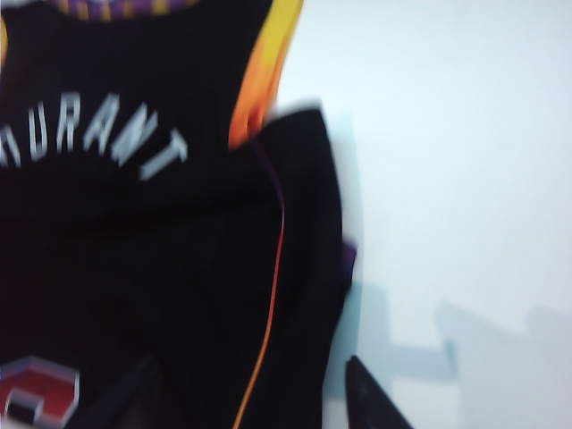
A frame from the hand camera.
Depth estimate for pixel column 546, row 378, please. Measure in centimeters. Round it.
It's roughly 19 centimeters from the lens.
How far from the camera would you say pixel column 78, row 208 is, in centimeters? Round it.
The camera is 29 centimeters from pixel column 78, row 208.
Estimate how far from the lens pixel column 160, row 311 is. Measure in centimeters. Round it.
The camera is 25 centimeters from pixel column 160, row 311.
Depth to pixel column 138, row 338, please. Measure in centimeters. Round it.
It's roughly 25 centimeters from the lens.
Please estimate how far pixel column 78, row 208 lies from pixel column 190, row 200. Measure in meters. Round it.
It comes to 0.09 meters.
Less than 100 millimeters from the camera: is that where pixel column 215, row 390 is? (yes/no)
No.
